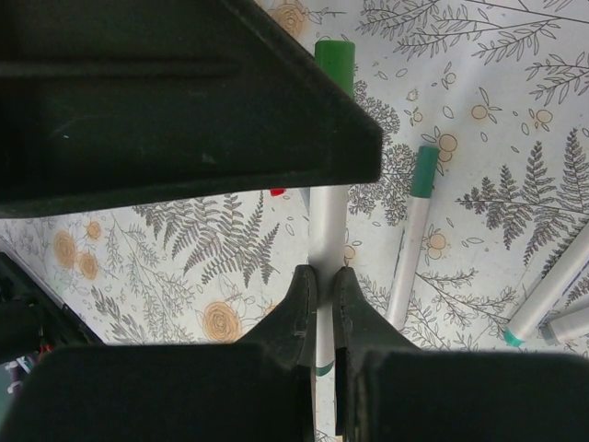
Work out how far point <420, 290> is from the camera's viewpoint. [cm] Point <420, 290> sits 24.9 centimetres from the camera.
which is nearer, point <386, 312> or point <539, 271> Looking at point <386, 312> and point <539, 271>, what sits nearer the lens is point <539, 271>.
What's the 3D distance point <386, 312> to point <259, 176> in cm? Point <386, 312> and point <259, 176> are 19.7 centimetres apart.
Is point <259, 176> nearer to the camera than point <160, 290>, or the other way round? From the camera's viewpoint, the closer of point <160, 290> and point <259, 176> is point <259, 176>.
